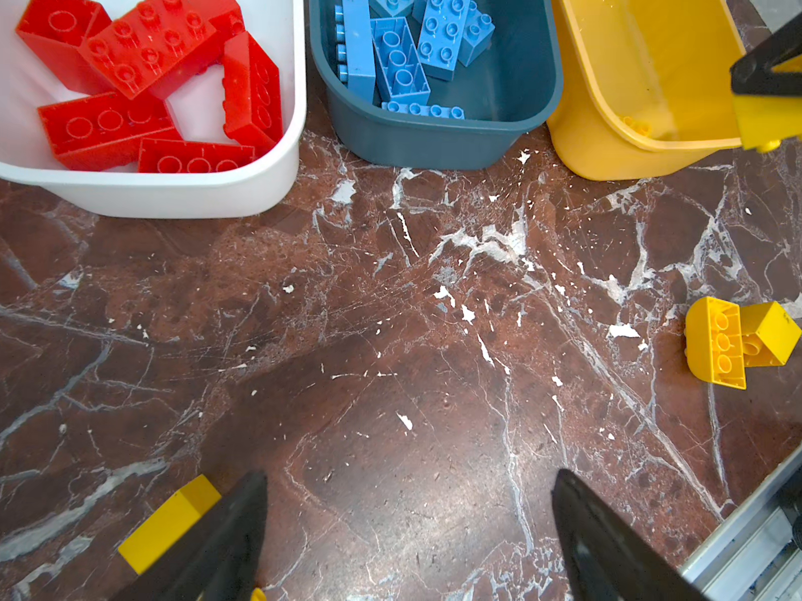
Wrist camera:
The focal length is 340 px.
[INFO] closest to claw, the yellow tub seen at <659, 84> or the marble seen at <409, 341>: the marble
[INFO] the yellow lego seen at <770, 330> fingertip range: 332 mm
